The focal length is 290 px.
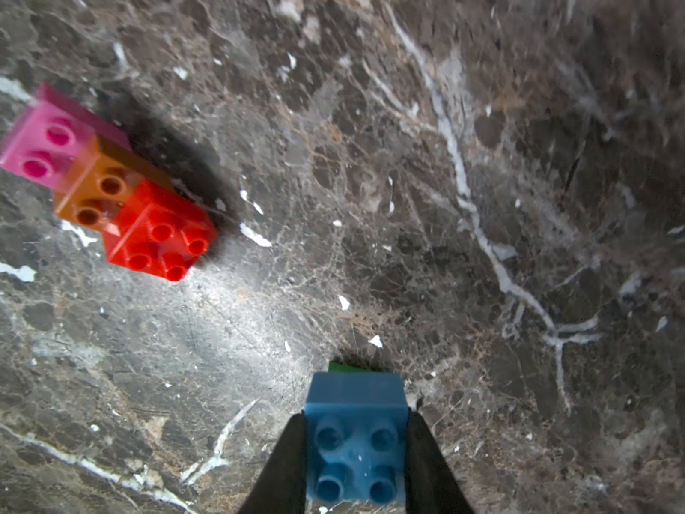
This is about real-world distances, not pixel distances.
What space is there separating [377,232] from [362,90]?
0.215 feet

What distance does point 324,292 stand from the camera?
15.9 centimetres

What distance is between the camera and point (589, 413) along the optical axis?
169 millimetres

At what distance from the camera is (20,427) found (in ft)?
0.57

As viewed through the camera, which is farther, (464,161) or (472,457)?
(472,457)

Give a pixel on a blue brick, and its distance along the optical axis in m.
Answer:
[355,437], 0.086 m

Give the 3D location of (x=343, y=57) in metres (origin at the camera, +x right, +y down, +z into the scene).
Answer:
(0.001, -0.089, 0.141)

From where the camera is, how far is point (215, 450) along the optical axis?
17.5cm

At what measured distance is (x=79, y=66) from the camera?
0.14 meters

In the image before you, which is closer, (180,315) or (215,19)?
(215,19)

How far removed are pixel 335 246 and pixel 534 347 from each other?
0.13m

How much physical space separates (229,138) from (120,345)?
124mm

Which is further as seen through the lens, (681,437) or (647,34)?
(681,437)

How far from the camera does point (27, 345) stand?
0.546 feet

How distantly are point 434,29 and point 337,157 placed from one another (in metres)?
0.07

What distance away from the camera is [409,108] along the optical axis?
0.14 meters

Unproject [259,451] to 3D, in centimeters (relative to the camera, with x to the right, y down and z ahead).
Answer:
(-5.0, 11.1, 17.5)

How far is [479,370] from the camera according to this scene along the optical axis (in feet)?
0.54
